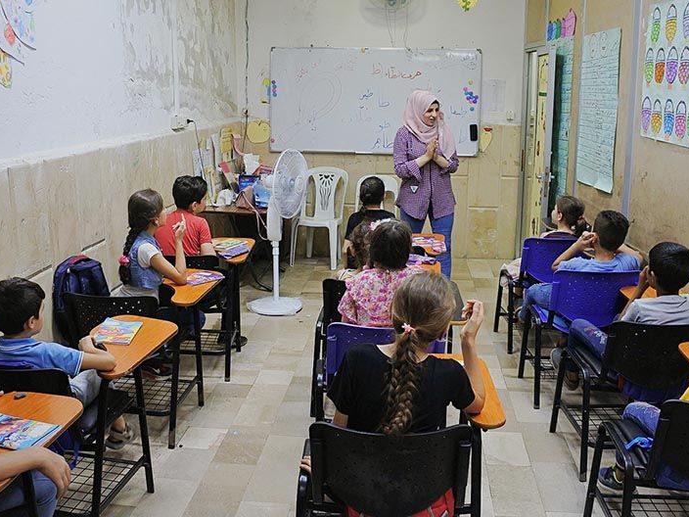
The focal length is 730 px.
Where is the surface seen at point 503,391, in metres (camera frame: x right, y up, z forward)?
(0.89, -0.74, 4.12)

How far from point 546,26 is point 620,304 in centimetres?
359

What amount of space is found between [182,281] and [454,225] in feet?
13.8

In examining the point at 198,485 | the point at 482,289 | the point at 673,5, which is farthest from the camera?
the point at 482,289

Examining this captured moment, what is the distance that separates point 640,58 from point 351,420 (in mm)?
3152

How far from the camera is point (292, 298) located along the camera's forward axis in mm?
5854

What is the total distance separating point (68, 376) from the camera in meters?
2.41

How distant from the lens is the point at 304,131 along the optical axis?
23.8 feet

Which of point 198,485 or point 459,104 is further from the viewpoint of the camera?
point 459,104

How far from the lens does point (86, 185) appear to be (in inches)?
153

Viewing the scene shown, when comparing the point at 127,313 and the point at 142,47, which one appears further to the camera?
the point at 142,47

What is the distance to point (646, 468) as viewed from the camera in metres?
2.29

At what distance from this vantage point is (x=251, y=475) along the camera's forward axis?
10.4ft

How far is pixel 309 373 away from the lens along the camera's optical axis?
4324mm

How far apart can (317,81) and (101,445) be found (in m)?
5.13

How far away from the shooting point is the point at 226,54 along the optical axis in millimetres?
6854

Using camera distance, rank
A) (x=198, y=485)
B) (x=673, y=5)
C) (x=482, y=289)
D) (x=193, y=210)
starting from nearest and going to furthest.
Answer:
1. (x=198, y=485)
2. (x=673, y=5)
3. (x=193, y=210)
4. (x=482, y=289)

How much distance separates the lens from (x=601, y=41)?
4.85 m

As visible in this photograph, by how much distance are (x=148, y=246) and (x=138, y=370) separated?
2.97 feet

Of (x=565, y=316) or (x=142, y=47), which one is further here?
(x=142, y=47)

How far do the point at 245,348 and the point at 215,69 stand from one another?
2905mm

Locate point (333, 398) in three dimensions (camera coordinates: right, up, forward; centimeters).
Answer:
(-3, -39, 207)

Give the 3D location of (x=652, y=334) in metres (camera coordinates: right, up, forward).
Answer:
(1.18, -0.29, 2.84)
